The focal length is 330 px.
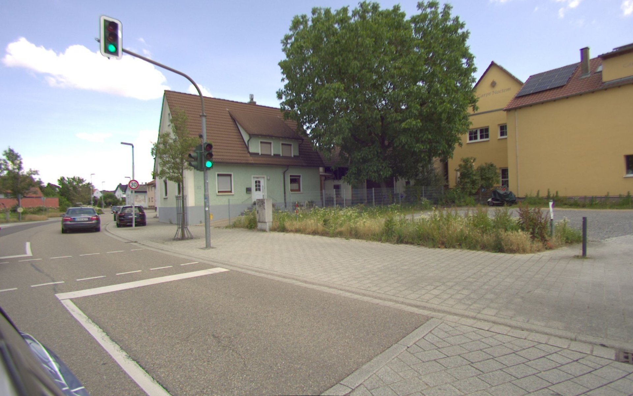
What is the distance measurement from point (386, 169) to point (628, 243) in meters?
14.5

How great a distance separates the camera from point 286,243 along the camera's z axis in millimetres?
11371

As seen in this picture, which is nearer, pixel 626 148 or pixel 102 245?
pixel 102 245

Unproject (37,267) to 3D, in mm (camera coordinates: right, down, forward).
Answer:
(-6590, 1651, 7912)

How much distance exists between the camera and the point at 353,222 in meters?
14.8

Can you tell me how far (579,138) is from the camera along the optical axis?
66.0ft

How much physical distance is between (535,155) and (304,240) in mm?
18857

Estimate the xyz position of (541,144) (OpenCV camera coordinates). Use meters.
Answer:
(15.27, -3.41, 21.84)

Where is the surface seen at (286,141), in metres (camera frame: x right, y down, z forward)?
(-2.04, -4.36, 26.72)

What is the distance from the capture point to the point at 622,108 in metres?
18.5

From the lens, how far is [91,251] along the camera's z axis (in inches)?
425

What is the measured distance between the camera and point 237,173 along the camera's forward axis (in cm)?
2405

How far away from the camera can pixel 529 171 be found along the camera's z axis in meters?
22.4

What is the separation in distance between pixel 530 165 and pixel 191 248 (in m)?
22.5

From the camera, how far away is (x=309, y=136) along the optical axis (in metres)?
26.6

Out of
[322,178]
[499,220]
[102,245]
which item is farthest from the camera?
[322,178]

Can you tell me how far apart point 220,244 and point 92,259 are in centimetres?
380

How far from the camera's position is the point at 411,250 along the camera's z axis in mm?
9122

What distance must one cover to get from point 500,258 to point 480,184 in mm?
18318

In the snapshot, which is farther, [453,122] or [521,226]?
[453,122]

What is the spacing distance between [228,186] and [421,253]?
1759 centimetres

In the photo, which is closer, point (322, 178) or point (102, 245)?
point (102, 245)

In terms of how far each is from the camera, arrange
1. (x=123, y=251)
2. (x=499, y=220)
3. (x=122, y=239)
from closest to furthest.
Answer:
(x=499, y=220) < (x=123, y=251) < (x=122, y=239)
